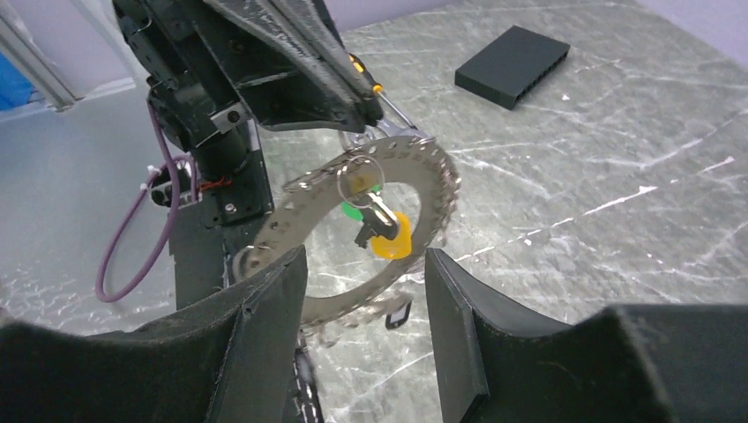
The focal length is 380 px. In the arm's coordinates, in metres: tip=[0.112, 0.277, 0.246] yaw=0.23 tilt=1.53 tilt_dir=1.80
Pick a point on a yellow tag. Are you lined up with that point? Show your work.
Yellow tag: pixel (393, 250)
Going straight down, the gripper lands at: (397, 395)
Error right in the image: about 0.009 m
Error up in the image: about 0.022 m
Image right, in the arm's axes = (cos(yaw), sin(yaw)) = (cos(0.23), sin(0.23)) = (0.974, 0.228)
Image up, in the arm's axes = (-sin(yaw), cos(yaw)) = (-0.228, 0.974)
Move = error right * image right + error up * image up = 0.009 * (0.974, 0.228) + 0.022 * (-0.228, 0.974) = (0.004, 0.023) m
Target = tip + move = (0.112, 0.277) + (0.004, 0.023) = (0.116, 0.300) m
Distance to move = sqrt(0.004^2 + 0.023^2) = 0.023 m
Lined up (within 0.02 m)? 0.023 >= 0.02, so no
